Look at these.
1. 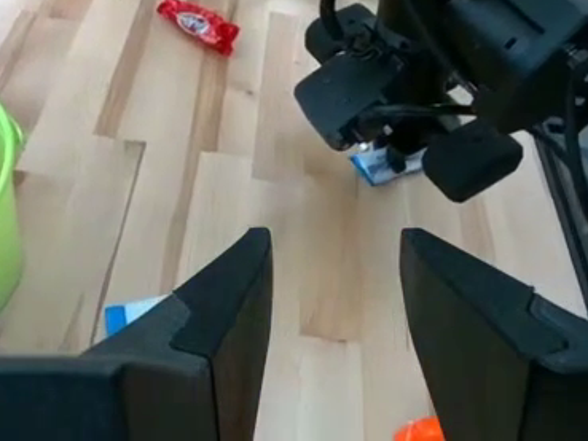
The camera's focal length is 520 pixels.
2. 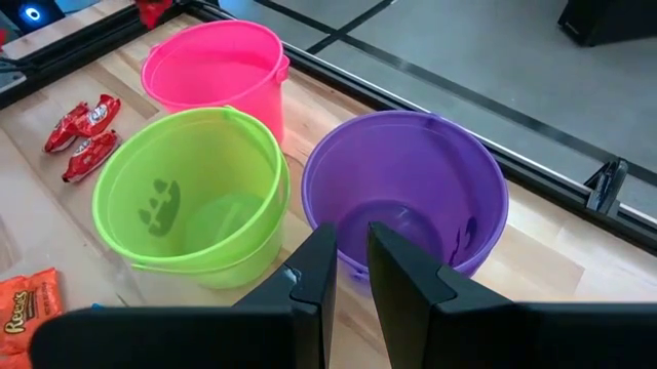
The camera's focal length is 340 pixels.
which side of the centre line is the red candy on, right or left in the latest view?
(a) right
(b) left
b

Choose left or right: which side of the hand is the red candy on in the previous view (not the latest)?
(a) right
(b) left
b

